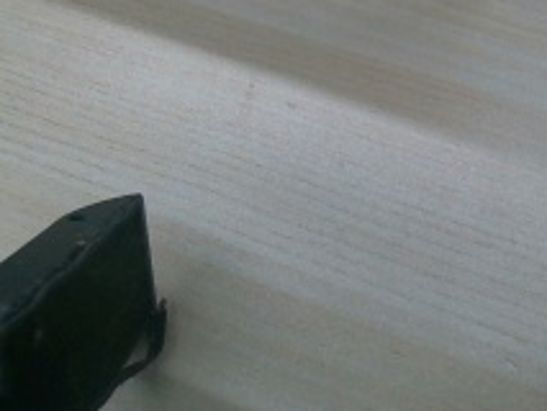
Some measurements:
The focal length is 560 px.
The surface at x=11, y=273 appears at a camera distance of 6.7 centimeters.
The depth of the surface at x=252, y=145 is 11.7 centimeters.
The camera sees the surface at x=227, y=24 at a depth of 13.2 centimeters.
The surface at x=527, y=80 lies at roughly 11.5 centimeters from the camera.
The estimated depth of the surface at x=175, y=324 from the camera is 10.3 centimeters.
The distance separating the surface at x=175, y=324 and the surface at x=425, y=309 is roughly 4.4 centimeters.
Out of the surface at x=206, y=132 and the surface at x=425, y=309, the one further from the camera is the surface at x=206, y=132.
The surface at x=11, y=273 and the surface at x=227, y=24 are 8.4 centimeters apart.
